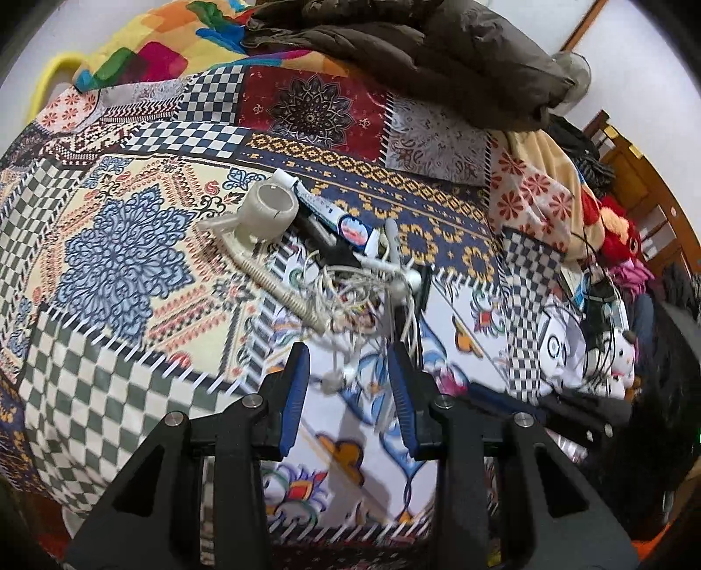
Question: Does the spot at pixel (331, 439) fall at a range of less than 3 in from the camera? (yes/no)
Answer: No.

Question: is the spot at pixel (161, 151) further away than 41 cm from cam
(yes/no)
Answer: No.

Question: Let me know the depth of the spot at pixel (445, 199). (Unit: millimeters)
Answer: Around 275 mm.

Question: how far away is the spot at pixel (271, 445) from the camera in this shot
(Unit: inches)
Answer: Somewhere near 2.4 in.

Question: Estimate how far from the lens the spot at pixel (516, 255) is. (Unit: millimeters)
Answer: The depth is 321 mm.

